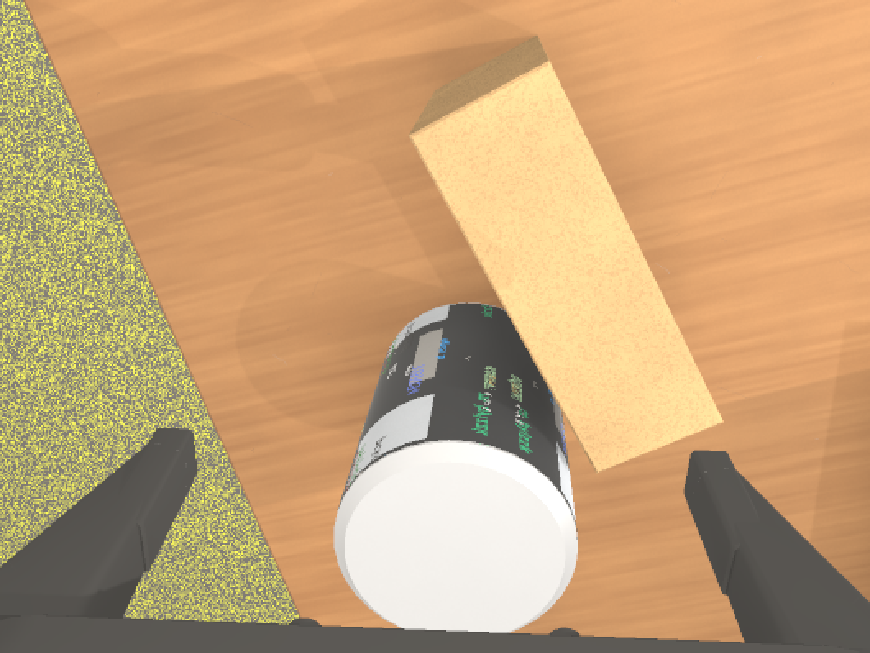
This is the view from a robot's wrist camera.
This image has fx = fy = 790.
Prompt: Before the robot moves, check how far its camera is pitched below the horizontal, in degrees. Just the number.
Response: 65

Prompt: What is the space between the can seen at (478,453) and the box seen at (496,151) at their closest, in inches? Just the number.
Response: 0.3

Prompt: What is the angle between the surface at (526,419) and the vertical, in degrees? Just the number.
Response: 0

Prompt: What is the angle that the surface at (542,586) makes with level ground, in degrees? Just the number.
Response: 0

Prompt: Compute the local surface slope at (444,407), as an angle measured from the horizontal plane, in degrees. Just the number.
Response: 90

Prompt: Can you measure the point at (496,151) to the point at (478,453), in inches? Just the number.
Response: 3.3

